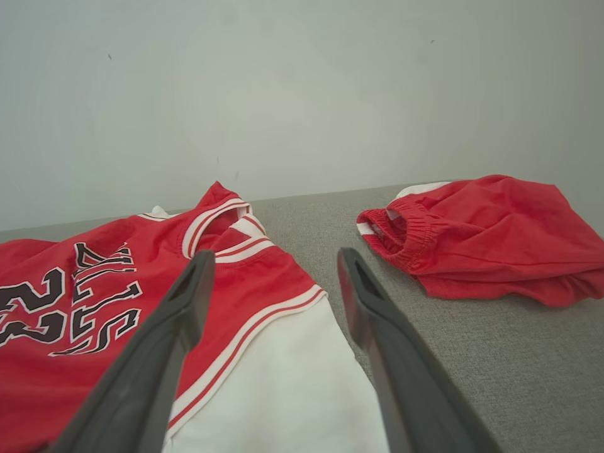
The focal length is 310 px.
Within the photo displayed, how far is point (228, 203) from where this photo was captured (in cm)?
35.0

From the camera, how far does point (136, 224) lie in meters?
0.358

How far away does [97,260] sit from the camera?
295 mm

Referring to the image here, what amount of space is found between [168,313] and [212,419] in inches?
5.49

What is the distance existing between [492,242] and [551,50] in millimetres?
522

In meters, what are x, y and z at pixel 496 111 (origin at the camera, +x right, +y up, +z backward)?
(0.359, 0.213, -0.579)

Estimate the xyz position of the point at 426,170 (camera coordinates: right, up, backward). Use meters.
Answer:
(0.248, 0.111, -0.628)

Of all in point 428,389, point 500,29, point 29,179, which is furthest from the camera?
point 29,179

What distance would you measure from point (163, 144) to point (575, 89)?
77.2 centimetres

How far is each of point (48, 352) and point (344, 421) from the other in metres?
0.216

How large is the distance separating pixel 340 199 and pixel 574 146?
525mm

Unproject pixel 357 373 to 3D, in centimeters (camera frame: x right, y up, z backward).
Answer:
(3.5, -9.5, -20.0)

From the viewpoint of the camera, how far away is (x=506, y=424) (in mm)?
174

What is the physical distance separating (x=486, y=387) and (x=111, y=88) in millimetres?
669

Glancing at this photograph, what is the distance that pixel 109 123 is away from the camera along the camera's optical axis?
1.835 feet

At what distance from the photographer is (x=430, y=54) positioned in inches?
20.96

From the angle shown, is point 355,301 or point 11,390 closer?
point 355,301

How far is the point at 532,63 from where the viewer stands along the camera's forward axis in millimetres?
543

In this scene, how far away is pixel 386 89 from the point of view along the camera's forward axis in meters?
0.555

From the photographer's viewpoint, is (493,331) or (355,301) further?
(493,331)

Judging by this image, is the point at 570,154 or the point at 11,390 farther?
the point at 570,154

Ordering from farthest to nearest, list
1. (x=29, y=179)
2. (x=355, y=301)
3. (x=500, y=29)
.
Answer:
(x=29, y=179), (x=500, y=29), (x=355, y=301)

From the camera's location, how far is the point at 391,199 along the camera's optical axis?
43.5 centimetres
